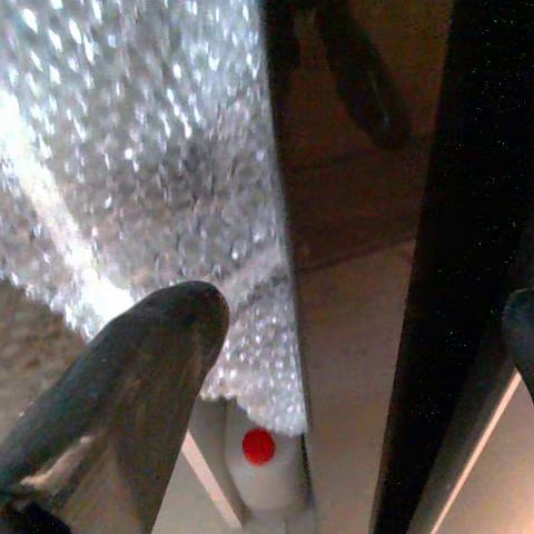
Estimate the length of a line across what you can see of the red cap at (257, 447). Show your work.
Real span: about 4.0 cm
Endpoints: (243, 447), (274, 447)
Span in pixels = 274 - 243 = 31 px
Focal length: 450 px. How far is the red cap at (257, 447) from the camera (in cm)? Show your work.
Depth = focal length * real span / span in pixels = 450 * 4.0 / 31 = 58.1 cm
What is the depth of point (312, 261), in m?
0.11
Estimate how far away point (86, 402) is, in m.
0.06
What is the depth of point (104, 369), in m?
0.06
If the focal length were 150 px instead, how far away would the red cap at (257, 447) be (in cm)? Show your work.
Depth = focal length * real span / span in pixels = 150 * 4.0 / 31 = 19.4 cm
